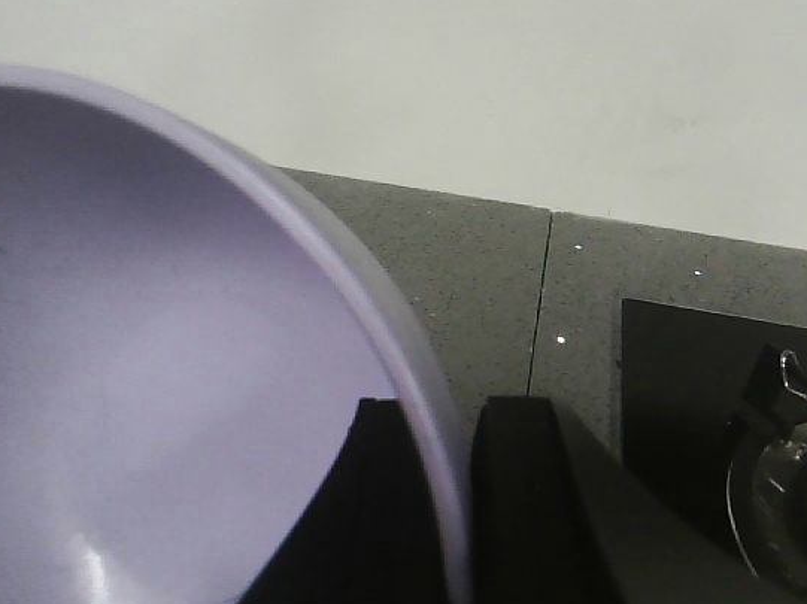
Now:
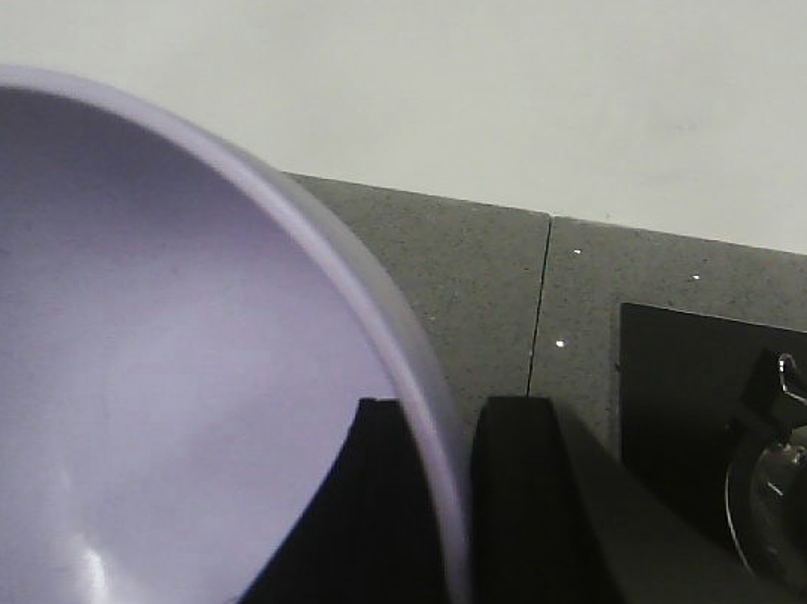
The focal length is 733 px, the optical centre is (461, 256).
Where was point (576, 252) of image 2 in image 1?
[577, 248]
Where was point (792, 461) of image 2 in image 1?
[794, 458]
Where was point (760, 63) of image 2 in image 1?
[762, 57]
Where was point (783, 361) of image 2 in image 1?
[786, 358]
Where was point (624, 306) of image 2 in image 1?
[625, 302]
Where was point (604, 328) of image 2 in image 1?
[605, 325]
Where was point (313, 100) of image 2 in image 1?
[313, 95]
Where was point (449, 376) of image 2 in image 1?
[449, 373]
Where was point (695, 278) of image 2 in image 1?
[697, 273]
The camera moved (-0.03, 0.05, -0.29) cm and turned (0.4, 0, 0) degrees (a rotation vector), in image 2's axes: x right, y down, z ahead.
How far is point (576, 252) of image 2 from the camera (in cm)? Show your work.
In image 1: (577, 248)
Lens distortion: small
Corrected for the turn = (577, 248) rotated by (-0.4, 0, 0) degrees = (577, 253)
Disparity in x = 577 − 576 = 1 px, too small to triangulate
Estimated depth ≈ 61.9 cm
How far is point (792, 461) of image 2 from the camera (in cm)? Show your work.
In image 1: (794, 458)
Lens distortion: small
Corrected for the turn = (794, 458) rotated by (-0.4, 0, 0) degrees = (795, 464)
Disparity in x = 795 − 792 = 3 px, too small to triangulate
Estimated depth ≈ 44.1 cm
